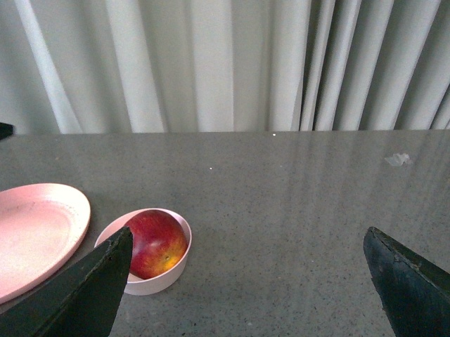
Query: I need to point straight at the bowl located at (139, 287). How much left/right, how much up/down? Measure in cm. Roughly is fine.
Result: left by 11 centimeters / down by 20 centimeters
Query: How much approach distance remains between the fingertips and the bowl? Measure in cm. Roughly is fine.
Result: roughly 13 centimeters
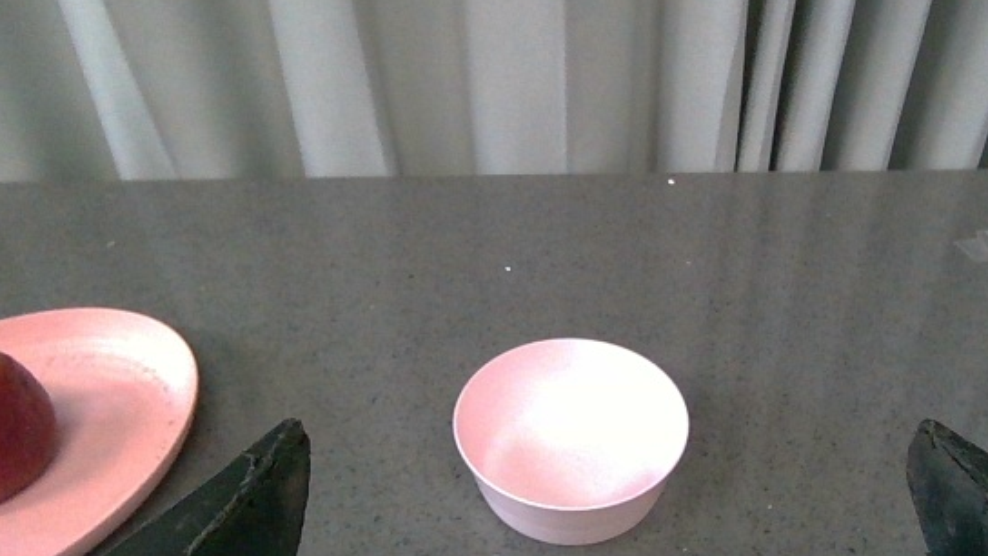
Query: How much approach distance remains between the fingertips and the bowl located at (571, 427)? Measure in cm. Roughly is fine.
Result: roughly 25 centimeters
